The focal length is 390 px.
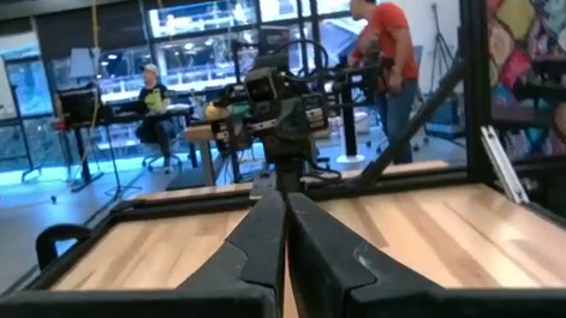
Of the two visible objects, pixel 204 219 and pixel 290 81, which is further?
pixel 204 219

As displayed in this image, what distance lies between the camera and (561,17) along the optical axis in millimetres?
2625

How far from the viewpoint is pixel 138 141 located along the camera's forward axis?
158.41 inches

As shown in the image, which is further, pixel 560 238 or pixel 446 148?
pixel 446 148

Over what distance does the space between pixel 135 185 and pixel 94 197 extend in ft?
1.585

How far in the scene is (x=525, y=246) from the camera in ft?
1.734

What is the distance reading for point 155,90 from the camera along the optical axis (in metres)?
3.909

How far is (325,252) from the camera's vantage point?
0.237 ft

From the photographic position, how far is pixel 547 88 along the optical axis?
3.018 feet

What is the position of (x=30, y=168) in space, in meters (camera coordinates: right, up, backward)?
(-2.855, -0.114, -4.141)

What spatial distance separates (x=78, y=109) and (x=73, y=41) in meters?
1.037

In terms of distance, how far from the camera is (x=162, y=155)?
411.0 cm

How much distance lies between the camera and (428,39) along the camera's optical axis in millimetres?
4153

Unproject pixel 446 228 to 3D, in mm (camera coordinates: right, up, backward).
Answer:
(239, -102, -601)

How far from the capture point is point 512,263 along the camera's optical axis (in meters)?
0.494

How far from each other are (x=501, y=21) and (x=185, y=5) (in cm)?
306.6

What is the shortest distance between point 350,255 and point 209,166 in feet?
6.987

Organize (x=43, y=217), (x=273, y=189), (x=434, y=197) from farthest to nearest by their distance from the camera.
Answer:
1. (x=43, y=217)
2. (x=273, y=189)
3. (x=434, y=197)

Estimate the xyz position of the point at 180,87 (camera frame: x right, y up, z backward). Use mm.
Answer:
(-1168, 820, -4318)

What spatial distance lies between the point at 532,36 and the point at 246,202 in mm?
2978

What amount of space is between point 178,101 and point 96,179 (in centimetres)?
137.7

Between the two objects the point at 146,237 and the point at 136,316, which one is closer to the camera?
the point at 136,316

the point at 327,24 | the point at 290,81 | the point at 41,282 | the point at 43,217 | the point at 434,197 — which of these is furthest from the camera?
the point at 327,24
